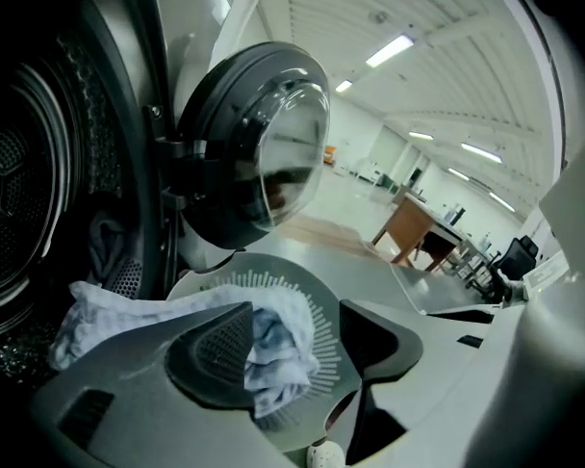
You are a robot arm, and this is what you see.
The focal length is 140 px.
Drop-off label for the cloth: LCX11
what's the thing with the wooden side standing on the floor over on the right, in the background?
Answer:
It's a desk or table.
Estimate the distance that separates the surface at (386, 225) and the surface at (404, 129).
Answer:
219.9 in
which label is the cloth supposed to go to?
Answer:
LCX11
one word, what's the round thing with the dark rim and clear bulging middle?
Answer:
Door
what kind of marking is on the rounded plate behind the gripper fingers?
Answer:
Light lines radiating outward
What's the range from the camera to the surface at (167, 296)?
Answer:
7.4 in
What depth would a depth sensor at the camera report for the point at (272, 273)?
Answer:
13.8 in
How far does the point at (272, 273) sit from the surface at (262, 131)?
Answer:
11.7 in
